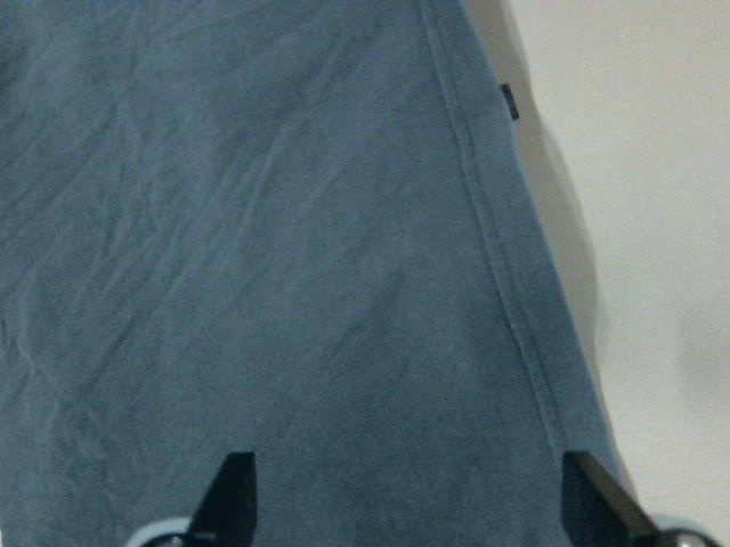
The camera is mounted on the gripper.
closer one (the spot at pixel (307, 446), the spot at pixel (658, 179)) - The spot at pixel (658, 179)
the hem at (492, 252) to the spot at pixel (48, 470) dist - 10.6 inches
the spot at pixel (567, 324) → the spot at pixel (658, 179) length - 2.5 inches
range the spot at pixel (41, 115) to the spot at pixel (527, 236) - 11.4 inches
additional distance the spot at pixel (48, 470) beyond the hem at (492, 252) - 2.8 inches
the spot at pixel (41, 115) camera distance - 12.3 inches
